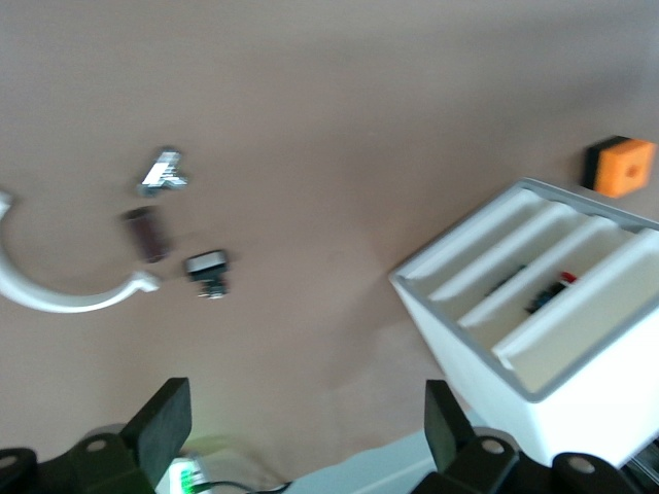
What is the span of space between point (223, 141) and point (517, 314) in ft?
1.502

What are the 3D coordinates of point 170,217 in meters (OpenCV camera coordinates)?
(-0.196, -0.041, 0.480)

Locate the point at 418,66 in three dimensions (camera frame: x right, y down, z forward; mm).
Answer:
(110, -238, 509)

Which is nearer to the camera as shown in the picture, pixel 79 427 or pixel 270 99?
pixel 270 99

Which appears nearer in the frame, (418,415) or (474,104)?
(474,104)

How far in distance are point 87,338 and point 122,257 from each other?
124 millimetres

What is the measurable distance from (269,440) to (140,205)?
1.632 ft

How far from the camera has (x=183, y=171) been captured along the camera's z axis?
46.1 cm

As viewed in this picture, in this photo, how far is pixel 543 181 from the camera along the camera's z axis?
0.690 metres

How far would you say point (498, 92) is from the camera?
0.572 metres

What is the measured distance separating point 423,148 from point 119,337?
0.490 meters

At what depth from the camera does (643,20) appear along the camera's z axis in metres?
0.609

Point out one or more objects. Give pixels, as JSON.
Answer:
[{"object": "button", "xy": [564, 279]}]

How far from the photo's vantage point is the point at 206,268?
0.509 metres

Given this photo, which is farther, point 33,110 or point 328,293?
point 328,293

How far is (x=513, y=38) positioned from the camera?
0.541 metres

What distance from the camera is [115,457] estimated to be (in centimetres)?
10.0

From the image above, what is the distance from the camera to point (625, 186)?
26.79 inches
